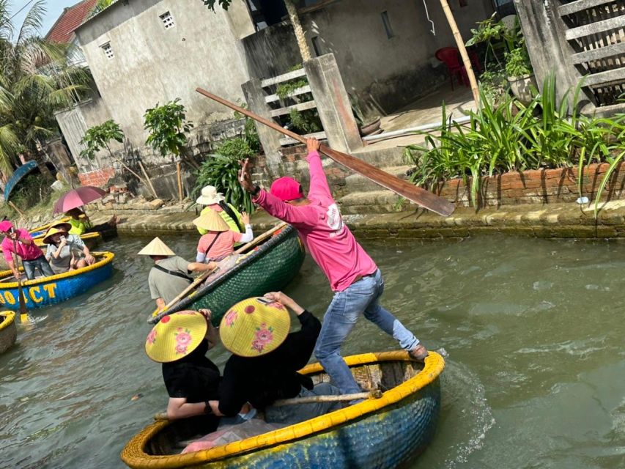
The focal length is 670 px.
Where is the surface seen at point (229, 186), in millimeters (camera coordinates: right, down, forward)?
(-1622, -940, 13212)

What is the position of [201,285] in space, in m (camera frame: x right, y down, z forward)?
(-1.36, 0.62, 8.27)

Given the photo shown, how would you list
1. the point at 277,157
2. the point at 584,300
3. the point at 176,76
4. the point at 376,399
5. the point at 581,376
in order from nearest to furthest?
the point at 376,399
the point at 581,376
the point at 584,300
the point at 277,157
the point at 176,76

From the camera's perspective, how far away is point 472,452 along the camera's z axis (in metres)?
4.67

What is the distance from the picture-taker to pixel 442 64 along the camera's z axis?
1579 cm

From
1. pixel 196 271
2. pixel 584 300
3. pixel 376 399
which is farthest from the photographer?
pixel 196 271

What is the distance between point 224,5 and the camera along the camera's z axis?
12.5 m

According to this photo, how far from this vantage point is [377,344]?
6808 millimetres

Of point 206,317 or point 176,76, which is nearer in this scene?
point 206,317

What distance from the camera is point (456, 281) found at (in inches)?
298

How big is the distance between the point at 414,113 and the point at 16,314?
8515 millimetres

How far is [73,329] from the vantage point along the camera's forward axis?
35.8ft

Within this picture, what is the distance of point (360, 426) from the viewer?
4262 millimetres

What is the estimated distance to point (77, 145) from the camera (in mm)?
22067

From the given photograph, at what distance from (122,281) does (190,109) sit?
5.15 meters

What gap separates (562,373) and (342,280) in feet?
6.20

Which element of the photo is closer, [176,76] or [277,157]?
[277,157]

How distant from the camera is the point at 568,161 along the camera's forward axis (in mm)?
7768

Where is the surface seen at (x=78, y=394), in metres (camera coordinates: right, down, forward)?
(-2.77, 1.89, 7.95)

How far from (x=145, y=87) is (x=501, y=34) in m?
9.72

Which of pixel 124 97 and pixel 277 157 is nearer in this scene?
pixel 277 157

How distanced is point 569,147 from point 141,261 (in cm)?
957

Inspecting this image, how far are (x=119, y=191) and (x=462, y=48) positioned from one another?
502 inches
